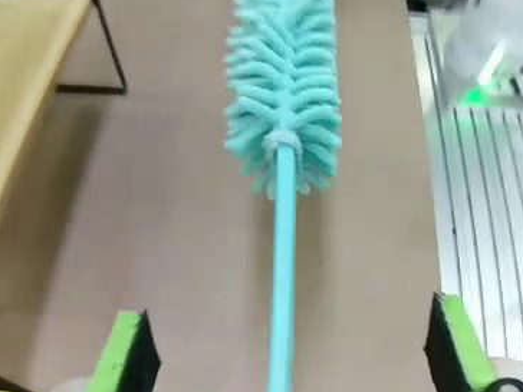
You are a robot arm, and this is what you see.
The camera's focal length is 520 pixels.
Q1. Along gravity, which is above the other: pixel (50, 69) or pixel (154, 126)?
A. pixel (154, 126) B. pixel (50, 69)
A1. B

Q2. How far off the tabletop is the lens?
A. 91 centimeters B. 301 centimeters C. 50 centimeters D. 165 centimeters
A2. C

